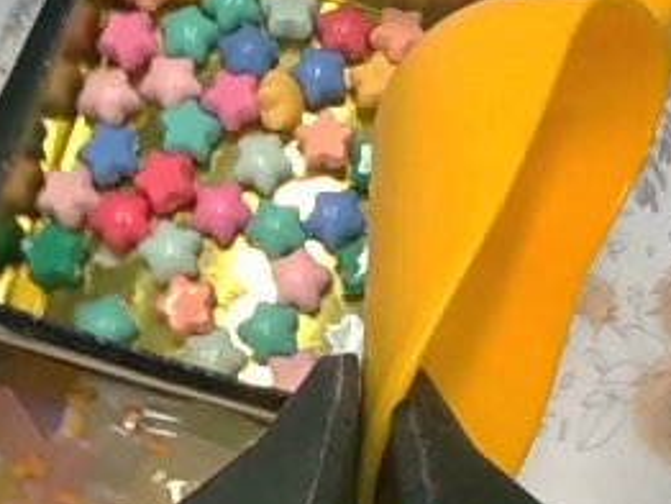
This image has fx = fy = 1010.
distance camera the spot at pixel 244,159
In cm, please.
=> The camera is 38.3 centimeters from the spot at pixel 244,159.
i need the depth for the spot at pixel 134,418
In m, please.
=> 0.364 meters or so.
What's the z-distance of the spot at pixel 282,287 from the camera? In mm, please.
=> The camera is 372 millimeters from the spot at pixel 282,287.
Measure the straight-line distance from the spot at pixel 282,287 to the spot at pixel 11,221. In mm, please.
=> Close to 99 millimeters.
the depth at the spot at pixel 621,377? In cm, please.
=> Close to 38.4 centimeters.
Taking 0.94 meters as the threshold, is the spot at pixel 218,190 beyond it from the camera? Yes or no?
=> No
